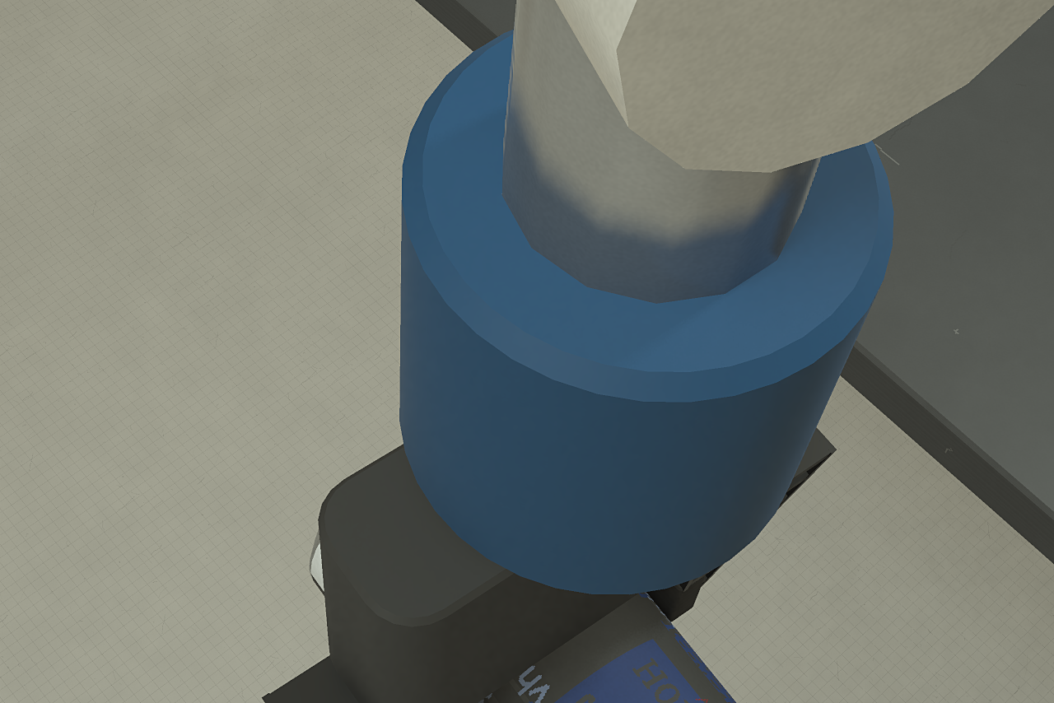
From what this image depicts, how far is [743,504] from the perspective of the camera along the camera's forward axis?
0.261 metres

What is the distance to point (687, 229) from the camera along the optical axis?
212mm

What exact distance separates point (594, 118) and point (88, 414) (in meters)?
1.543

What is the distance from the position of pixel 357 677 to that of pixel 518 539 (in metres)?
0.066

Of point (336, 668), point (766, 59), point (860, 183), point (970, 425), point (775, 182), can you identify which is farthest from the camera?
point (970, 425)

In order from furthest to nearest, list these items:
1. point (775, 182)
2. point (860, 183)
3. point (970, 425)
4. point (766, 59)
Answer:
point (970, 425)
point (860, 183)
point (775, 182)
point (766, 59)

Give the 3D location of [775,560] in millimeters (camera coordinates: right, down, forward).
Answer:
(248, 208, 1619)

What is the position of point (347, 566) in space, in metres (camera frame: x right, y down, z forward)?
(-0.031, 0.037, 0.280)

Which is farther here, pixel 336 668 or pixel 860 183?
pixel 336 668

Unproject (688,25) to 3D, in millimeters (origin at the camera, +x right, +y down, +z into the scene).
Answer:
(16, -32, 158)

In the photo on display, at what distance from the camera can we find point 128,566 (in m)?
1.582

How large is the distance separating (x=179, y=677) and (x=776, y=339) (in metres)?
1.383

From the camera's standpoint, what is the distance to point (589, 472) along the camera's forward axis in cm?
24.1

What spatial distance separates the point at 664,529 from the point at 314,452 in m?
1.424

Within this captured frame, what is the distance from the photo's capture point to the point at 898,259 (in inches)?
29.57

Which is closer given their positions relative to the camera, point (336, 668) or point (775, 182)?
point (775, 182)

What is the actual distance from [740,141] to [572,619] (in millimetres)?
169

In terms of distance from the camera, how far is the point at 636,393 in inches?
8.71

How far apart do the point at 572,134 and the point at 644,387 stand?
0.038 metres

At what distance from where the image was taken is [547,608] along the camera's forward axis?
31.2 centimetres

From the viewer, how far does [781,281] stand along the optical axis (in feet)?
0.755

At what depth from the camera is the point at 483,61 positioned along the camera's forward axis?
0.814ft
